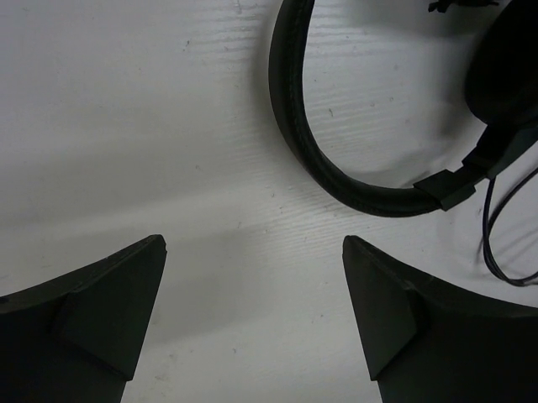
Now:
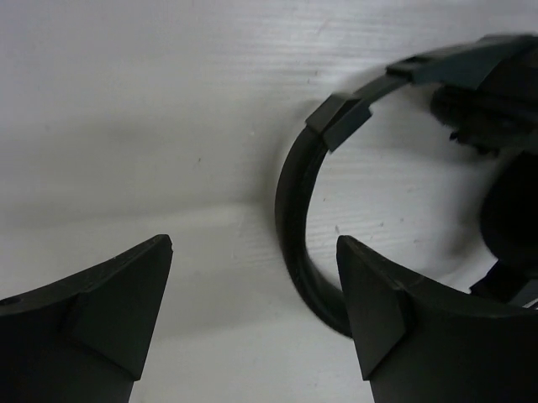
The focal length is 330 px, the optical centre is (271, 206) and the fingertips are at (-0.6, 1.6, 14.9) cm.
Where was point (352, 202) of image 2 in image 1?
[341, 82]
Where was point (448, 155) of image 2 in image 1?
[428, 28]
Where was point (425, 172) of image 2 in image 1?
[408, 47]
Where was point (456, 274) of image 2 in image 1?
[447, 156]
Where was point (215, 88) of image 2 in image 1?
out of view
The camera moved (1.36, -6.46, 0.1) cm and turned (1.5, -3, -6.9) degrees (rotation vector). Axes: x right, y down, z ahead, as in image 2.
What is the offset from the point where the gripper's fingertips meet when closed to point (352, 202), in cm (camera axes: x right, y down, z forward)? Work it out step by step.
In image 1: (341, 82)
Lens distortion: small
Corrected for the turn = (341, 82) rotated by (-1.5, 3, 6.9) degrees = (373, 100)
Disparity in y = 100 - 202 = -102 px
Pixels from centre = 100 - 206 = -106 px
Depth = (focal length * move down - pixels from centre * move ahead) / disparity = (330 * (-6.46) - (-106) * 0.1) / (-102) = (-2131.8 - (-10.6)) / (-102) = -2121.2 / (-102) = 20.8 cm
Right of the camera = (x - centre x) * depth / focal length = (352 - 271) * 20.8 / 330 = 5.1 cm
Down from the camera = (y - centre y) * depth / focal length = (202 - 206) * 20.8 / 330 = -0.3 cm
From the fingertips = (right, down, depth) - fingertips = (5.1, -0.3, 20.8) - (-0.6, 1.6, 14.9) = (5.7, -1.9, 5.9) cm
Would the fingertips close on that exact spot? no
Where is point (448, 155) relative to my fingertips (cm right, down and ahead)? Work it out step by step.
In image 1: (428, 28)
Lens distortion: small
Corrected for the turn = (428, 28) rotated by (-1.5, 3, 6.9) degrees = (468, 56)
Disparity in y = 56 - 155 = -99 px
Pixels from centre = 56 - 206 = -150 px
Depth = (focal length * move down - pixels from centre * move ahead) / disparity = (330 * (-6.46) - (-150) * 0.1) / (-99) = (-2131.8 - (-15)) / (-99) = -2116.8 / (-99) = 21.4 cm
Right of the camera = (x - centre x) * depth / focal length = (448 - 271) * 21.4 / 330 = 11.5 cm
Down from the camera = (y - centre y) * depth / focal length = (155 - 206) * 21.4 / 330 = -3.3 cm
From the fingertips = (right, down, depth) - fingertips = (11.5, -3.3, 21.4) - (-0.6, 1.6, 14.9) = (12.1, -4.9, 6.5) cm
Would the fingertips close on that exact spot? no
